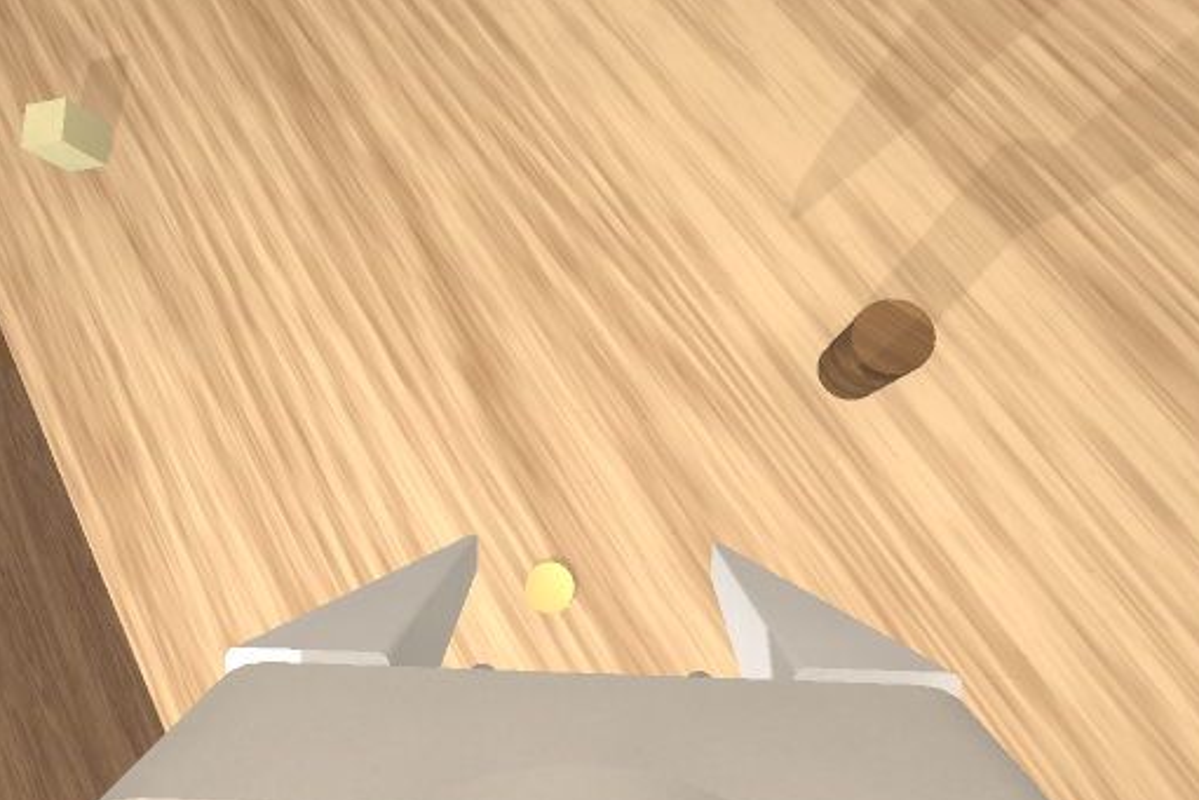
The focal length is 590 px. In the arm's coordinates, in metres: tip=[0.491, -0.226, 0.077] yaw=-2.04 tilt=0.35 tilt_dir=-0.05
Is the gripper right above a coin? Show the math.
Coin: at (550, 587)
Where the gripper would land: (626, 534)
Offset right in the picture ≈ -0.033 m
Offset up in the picture ≈ -0.023 m
Picture right, in the arm's axes = (cos(yaw), sin(yaw)) = (cos(-2.04), sin(-2.04)) = (-0.452, -0.892)
Picture up, in the arm's axes = (-sin(yaw), cos(yaw)) = (0.892, -0.452)
Move = offset right · picture right + offset up · picture up = -0.033 · (-0.452, -0.892) + (-0.023) · (0.892, -0.452) = (-0.006, 0.040) m
Goal = tip + move = (0.491, -0.226) + (-0.006, 0.040) = (0.485, -0.186) m
Length of the move = √((-0.006)² + 0.040²) = 0.040 m
Lined up (within 0.02 m)? 0.040 ≥ 0.02, so no
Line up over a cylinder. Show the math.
Cylinder: at (876, 348)
Where the gripper would land: (626, 534)
Offset right in the picture ≈ 0.090 m
Offset up in the picture ≈ 0.069 m
Picture right, in the arm's axes = (cos(yaw), sin(yaw)) = (cos(-2.04), sin(-2.04)) = (-0.452, -0.892)
Picture up, in the arm's axes = (-sin(yaw), cos(yaw)) = (0.892, -0.452)
Move = offset right · picture right + offset up · picture up = 0.090 · (-0.452, -0.892) + 0.069 · (0.892, -0.452) = (0.021, -0.111) m
Goal = tip + move = (0.491, -0.226) + (0.021, -0.111) = (0.512, -0.337) m
Length of the move = √(0.021² + (-0.111)²) = 0.113 m
Lined up to begin with (within 0.02 m)? 0.113 ≥ 0.02, so no
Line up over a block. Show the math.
Block: at (66, 134)
Where the gripper would land: (626, 534)
Offset right in the picture ≈ -0.302 m
Offset up in the picture ≈ 0.199 m
Picture right, in the arm's axes = (cos(yaw), sin(yaw)) = (cos(-2.04), sin(-2.04)) = (-0.452, -0.892)
Picture up, in the arm's axes = (-sin(yaw), cos(yaw)) = (0.892, -0.452)
Move = offset right · picture right + offset up · picture up = -0.302 · (-0.452, -0.892) + 0.199 · (0.892, -0.452) = (0.314, 0.179) m
Goal = tip + move = (0.491, -0.226) + (0.314, 0.179) = (0.805, -0.047) m
Length of the move = √(0.314² + 0.179²) = 0.361 m
Lined up to begin with (within 0.02 m)? 0.361 ≥ 0.02, so no
